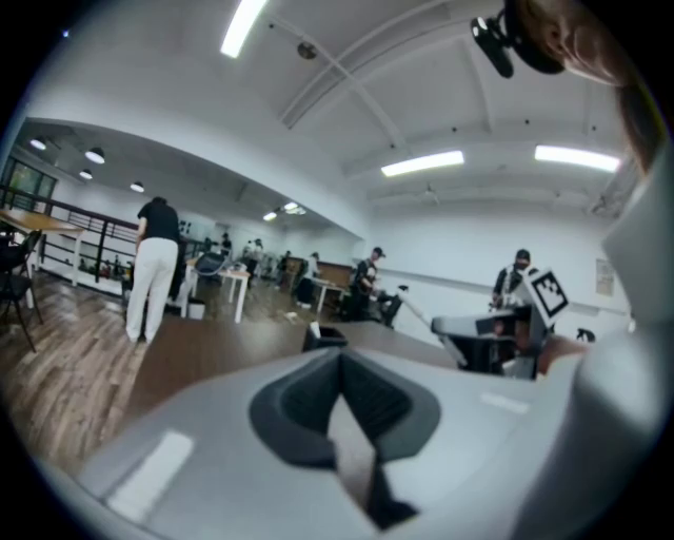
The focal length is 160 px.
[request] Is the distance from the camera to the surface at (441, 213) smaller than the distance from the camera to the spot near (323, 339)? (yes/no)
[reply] No.
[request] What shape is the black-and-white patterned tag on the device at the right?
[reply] The patterned tag is square.
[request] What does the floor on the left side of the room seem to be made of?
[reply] Wood or wood-look planks
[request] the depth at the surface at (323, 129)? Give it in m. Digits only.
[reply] 2.25
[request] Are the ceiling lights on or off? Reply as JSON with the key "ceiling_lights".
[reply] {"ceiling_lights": "on"}
